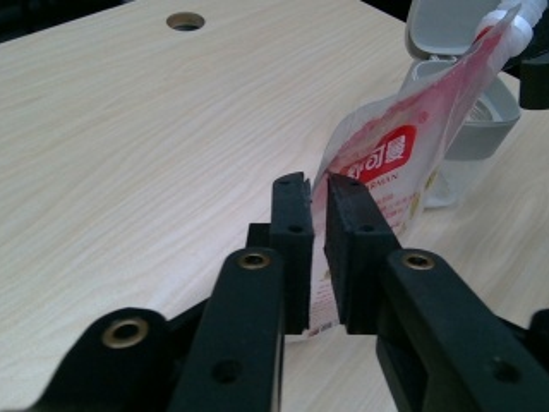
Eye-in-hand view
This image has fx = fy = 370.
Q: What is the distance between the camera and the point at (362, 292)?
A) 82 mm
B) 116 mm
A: A
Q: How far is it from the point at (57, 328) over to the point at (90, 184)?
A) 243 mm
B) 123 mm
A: B
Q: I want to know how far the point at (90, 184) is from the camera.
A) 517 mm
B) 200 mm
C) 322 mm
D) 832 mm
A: C
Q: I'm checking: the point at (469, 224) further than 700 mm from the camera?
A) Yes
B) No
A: B
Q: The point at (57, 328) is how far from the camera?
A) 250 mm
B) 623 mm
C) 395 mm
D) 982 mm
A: A
